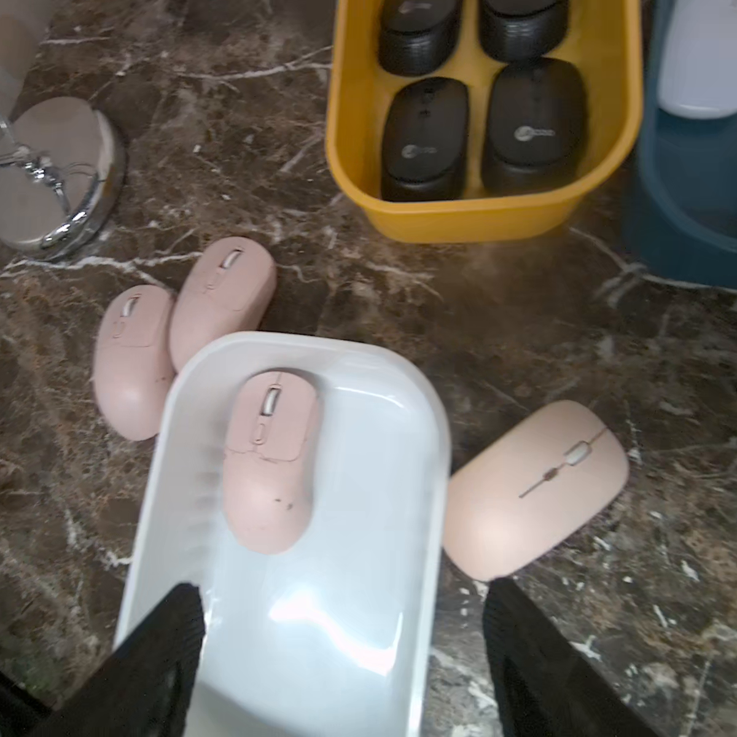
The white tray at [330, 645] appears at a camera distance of twenty-six centimetres.
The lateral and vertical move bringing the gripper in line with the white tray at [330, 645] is one centimetre to the left and seventeen centimetres down.
